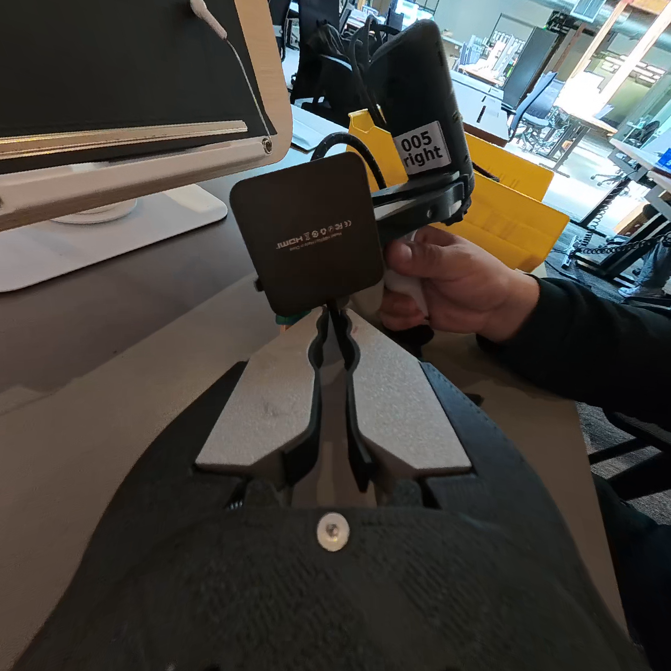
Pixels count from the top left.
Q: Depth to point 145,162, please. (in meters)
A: About 0.17 m
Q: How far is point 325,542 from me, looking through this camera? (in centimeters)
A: About 5 cm
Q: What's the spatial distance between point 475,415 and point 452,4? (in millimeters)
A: About 7531 mm
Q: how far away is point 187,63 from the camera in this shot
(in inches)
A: About 8 in
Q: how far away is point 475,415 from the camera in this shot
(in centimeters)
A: About 8 cm
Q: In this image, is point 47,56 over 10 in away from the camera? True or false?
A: False
